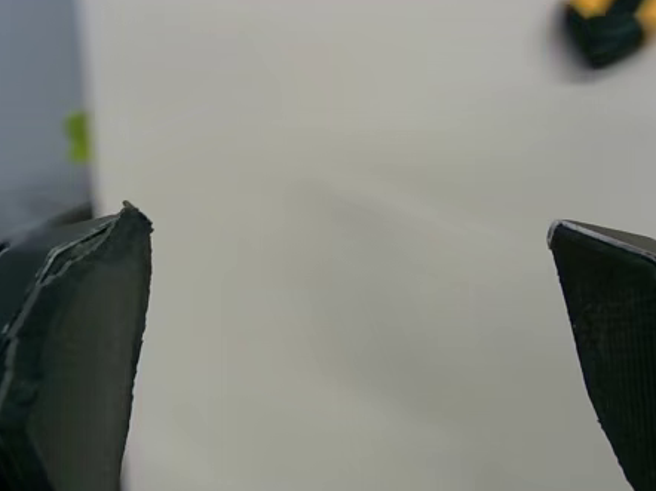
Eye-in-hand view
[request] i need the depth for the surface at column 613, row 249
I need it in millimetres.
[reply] The surface at column 613, row 249 lies at roughly 80 millimeters from the camera.
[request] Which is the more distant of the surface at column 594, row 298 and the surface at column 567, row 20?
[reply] Comparing the surface at column 567, row 20 and the surface at column 594, row 298, the more distant object is the surface at column 567, row 20.
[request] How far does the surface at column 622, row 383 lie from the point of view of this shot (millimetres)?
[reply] By my estimate, the surface at column 622, row 383 is 78 millimeters from the camera.
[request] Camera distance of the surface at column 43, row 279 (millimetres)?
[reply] The surface at column 43, row 279 has a depth from the camera of 64 millimeters.
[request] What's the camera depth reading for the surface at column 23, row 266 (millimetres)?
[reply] The surface at column 23, row 266 has a depth from the camera of 67 millimeters.
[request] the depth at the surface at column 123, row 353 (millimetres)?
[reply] The surface at column 123, row 353 sits 81 millimeters from the camera.
